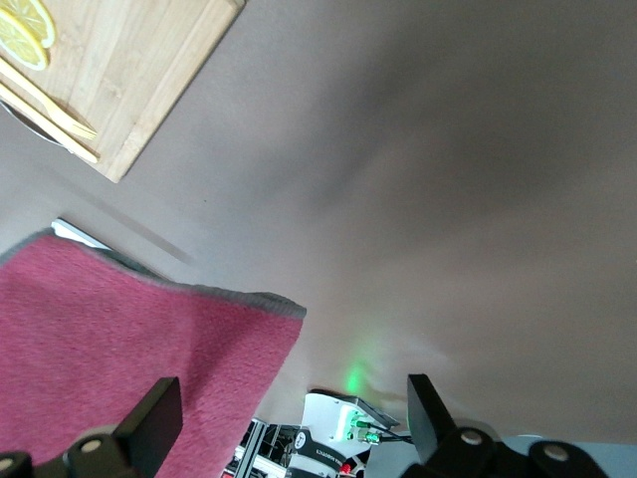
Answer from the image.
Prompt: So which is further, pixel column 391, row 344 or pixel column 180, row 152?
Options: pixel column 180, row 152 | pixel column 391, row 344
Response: pixel column 391, row 344

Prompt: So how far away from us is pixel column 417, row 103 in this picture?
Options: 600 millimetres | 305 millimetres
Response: 305 millimetres

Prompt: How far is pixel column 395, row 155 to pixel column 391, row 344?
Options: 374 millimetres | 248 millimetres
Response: 374 millimetres

